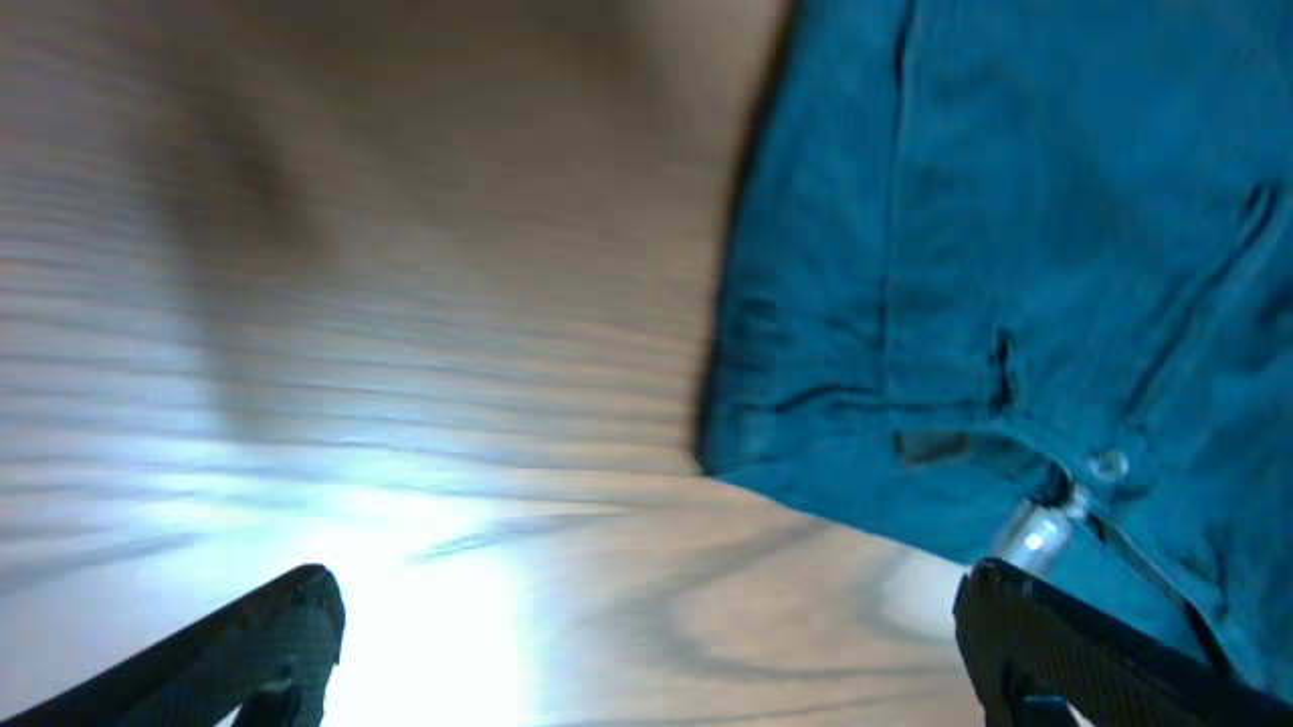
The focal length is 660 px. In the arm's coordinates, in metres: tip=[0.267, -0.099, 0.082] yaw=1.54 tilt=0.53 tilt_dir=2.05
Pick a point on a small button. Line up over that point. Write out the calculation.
Small button: at (1112, 465)
Where the gripper would land: (489, 423)
Error right in the image ≈ 0.275 m
Error up in the image ≈ -0.050 m
Image right, in the arm's axes = (cos(yaw), sin(yaw)) = (cos(1.54), sin(1.54)) = (0.031, 1.000)
Image up, in the arm's axes = (-sin(yaw), cos(yaw)) = (-1.000, 0.031)
Move = error right · image right + error up · image up = 0.275 · (0.031, 1.000) + (-0.050) · (-1.000, 0.031) = (0.059, 0.273) m
New position = tip + move = (0.267, -0.099) + (0.059, 0.273) = (0.326, 0.174) m
Length of the move = √(0.059² + 0.273²) = 0.279 m
Lined up already (within 0.02 m)? 0.279 ≥ 0.02, so no
